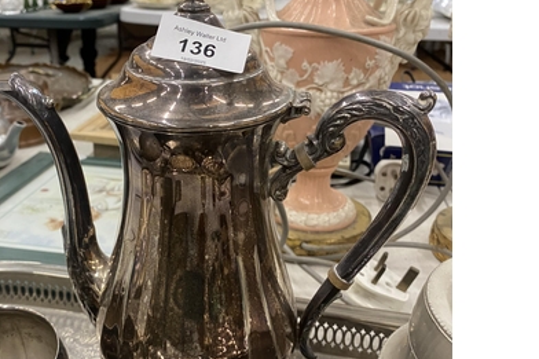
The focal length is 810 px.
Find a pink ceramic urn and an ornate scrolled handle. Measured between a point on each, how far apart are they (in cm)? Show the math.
Pink ceramic urn: pixel (332, 55), depth ~ 63.9 cm
Ornate scrolled handle: pixel (399, 197), depth ~ 44.1 cm
Difference across the image ~ 11.6 cm
Depth difference = 63.9 - 44.1 = 19.8 cm
Total distance = sqrt(difference across the image**2 + depth difference**2) = sqrt(11.6**2 + 19.8**2) = 22.9 cm
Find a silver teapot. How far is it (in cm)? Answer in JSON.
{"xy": [208, 222], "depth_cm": 43.1}
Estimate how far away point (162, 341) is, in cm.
44.9
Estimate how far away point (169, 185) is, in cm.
42.5
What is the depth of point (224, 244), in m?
0.44
